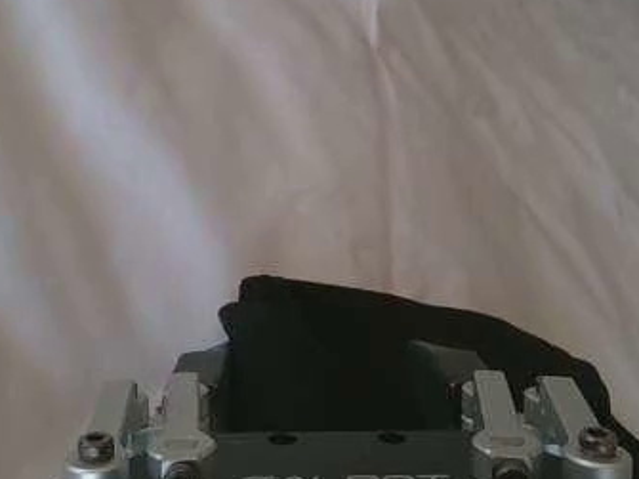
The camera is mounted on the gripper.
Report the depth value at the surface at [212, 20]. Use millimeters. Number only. 329
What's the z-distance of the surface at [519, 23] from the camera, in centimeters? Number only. 63.0
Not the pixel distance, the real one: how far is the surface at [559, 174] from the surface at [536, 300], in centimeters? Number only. 15.0
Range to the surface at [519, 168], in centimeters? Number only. 44.8
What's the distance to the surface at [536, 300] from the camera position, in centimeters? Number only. 36.1
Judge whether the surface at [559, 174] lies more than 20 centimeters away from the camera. Yes
